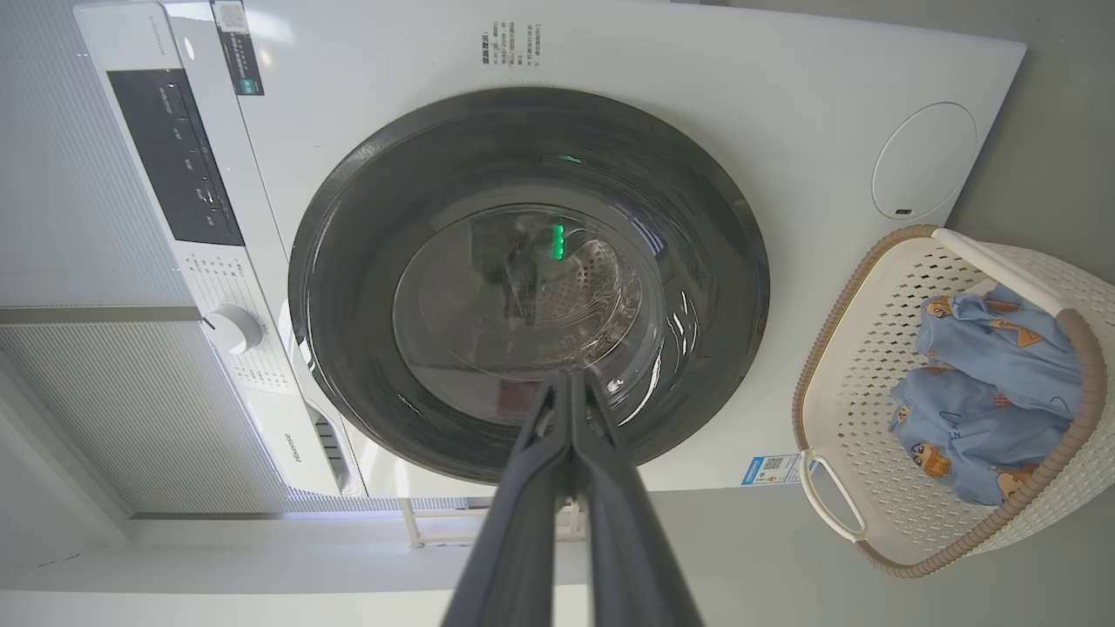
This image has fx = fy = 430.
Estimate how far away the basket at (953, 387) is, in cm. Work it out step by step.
True size ≈ 25.1 cm
Endpoints: (953, 232), (953, 561)
Apparent size = 561 - 232 = 329 px
Depth = focal length * true size / apparent size = 430 * 25.1 / 329 = 32.8 cm
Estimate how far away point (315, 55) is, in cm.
29.7
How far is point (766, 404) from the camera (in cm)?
53.2
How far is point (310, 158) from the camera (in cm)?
33.9
